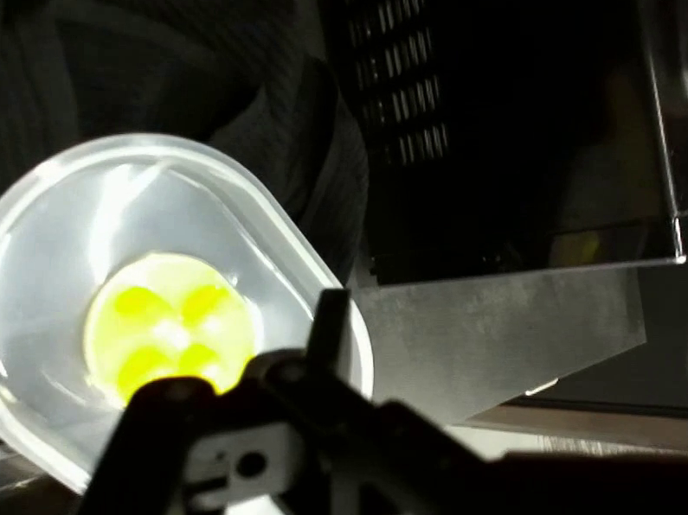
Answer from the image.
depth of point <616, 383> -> 1.126 m.
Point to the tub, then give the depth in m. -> <41, 232>, 0.350 m
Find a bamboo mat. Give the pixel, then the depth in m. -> No bamboo mat in view, so I can't say.
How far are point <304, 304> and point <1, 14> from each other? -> 0.235 m.
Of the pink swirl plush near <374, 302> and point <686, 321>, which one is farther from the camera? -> I can't answer that: there isn't a pink swirl plush in the photo.
